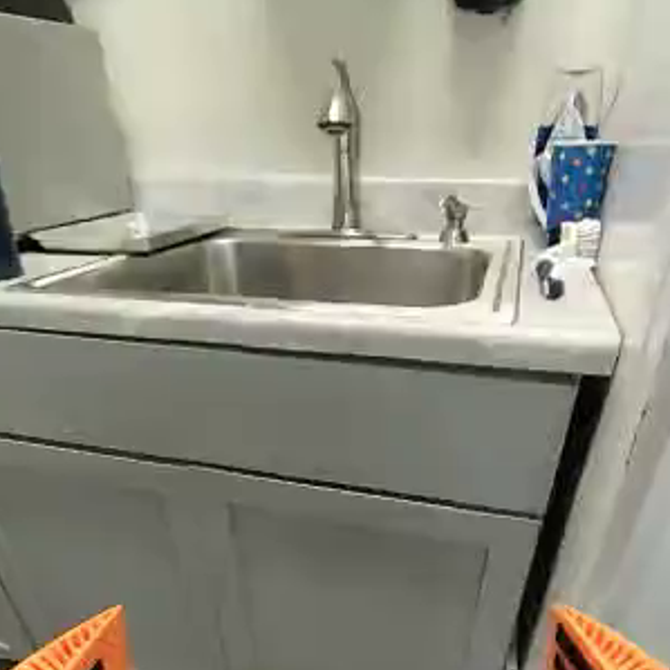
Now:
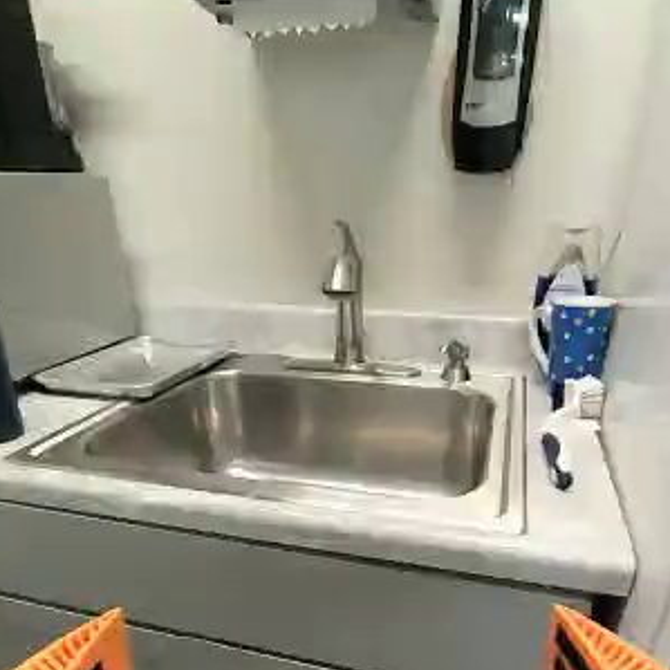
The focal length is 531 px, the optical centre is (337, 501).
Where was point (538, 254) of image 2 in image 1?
[539, 113]
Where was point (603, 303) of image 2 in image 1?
[603, 143]
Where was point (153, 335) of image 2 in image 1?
[148, 208]
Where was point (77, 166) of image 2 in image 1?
[66, 18]
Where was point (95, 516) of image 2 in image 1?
[98, 338]
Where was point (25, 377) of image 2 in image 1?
[23, 234]
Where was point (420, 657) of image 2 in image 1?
[414, 465]
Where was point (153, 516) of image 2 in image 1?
[157, 330]
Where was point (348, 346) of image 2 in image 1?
[345, 204]
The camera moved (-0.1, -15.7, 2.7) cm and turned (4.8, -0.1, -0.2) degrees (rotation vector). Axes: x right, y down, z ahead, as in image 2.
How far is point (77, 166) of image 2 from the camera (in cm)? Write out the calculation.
In image 1: (66, 18)
Lens distortion: too large to triangulate
Depth ~ 93.8 cm
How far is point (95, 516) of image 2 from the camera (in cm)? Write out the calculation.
In image 1: (98, 338)
Lens distortion: small
Corrected for the turn = (98, 338) rotated by (-4.8, 0.1, 0.2) degrees = (105, 385)
Shift in y = 385 - 516 = -131 px
Pixels from centre = 385 - 501 = -116 px
Depth = (focal length * move down - pixels from centre * move ahead) / shift = (531 * (-15.7) - (-116) * 2.7) / (-131) = (-8336.7 - (-313.2)) / (-131) = -8023.5 / (-131) = 61.2 cm
